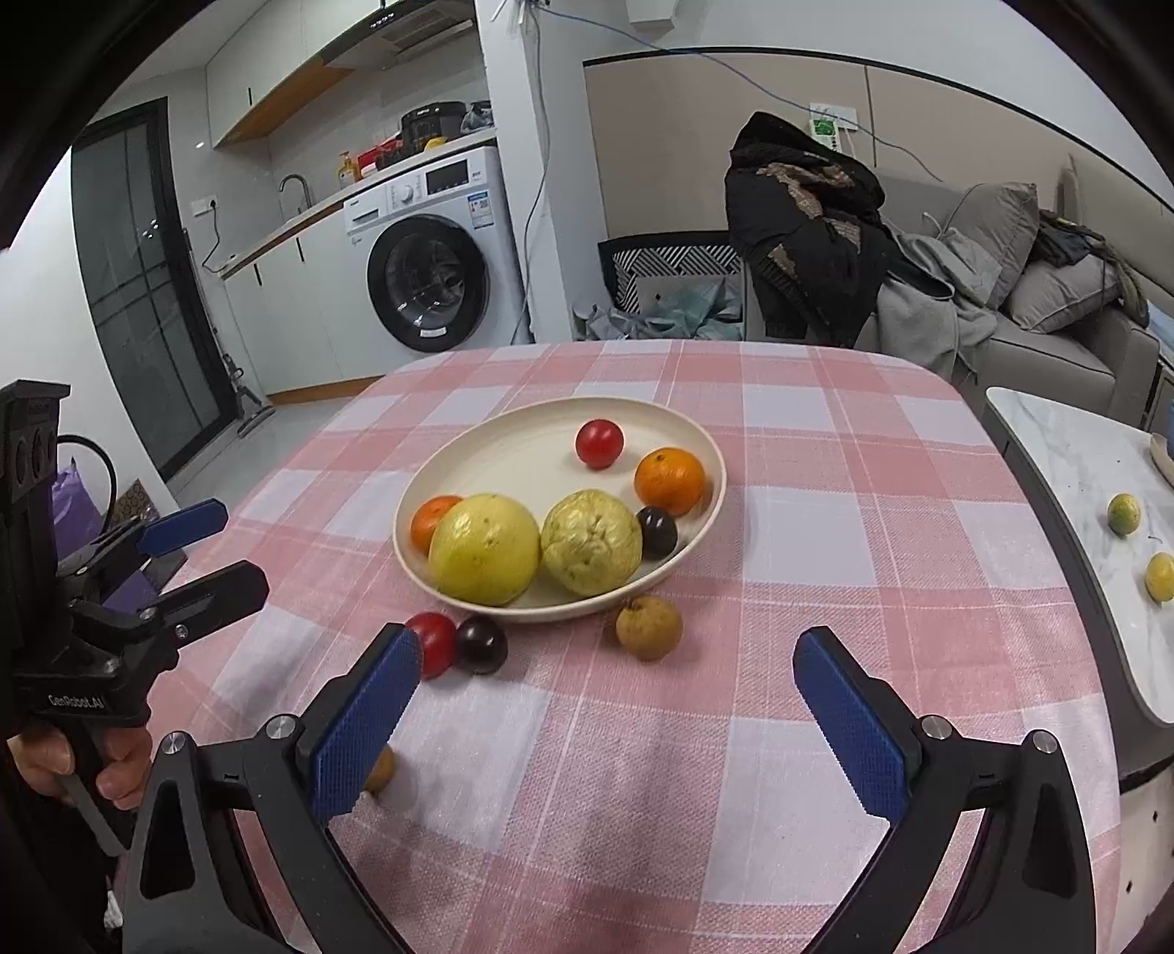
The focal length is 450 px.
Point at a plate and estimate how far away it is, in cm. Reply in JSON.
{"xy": [519, 455], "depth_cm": 32.1}
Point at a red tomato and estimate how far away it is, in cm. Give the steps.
Location: (601, 439)
Opposite edges: (582, 460), (617, 425)
Span in the image = √((617 - 582)² + (460 - 425)²) = 49 px
Actual span ≈ 3.2 cm
Depth = focal length × actual span / span in the image = 450 × 3.2 / 49 = 29.4 cm
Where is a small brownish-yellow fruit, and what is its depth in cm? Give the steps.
Location: (650, 627)
Opposite edges: (623, 647), (675, 607)
Span in the image = √((675 - 623)² + (647 - 607)²) = 66 px
Actual span ≈ 2.7 cm
Depth = focal length × actual span / span in the image = 450 × 2.7 / 66 = 18.4 cm
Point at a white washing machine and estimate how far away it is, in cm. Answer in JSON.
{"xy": [430, 236], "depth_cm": 111.4}
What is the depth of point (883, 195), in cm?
82.8
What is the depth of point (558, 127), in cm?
99.9
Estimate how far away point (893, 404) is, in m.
0.330
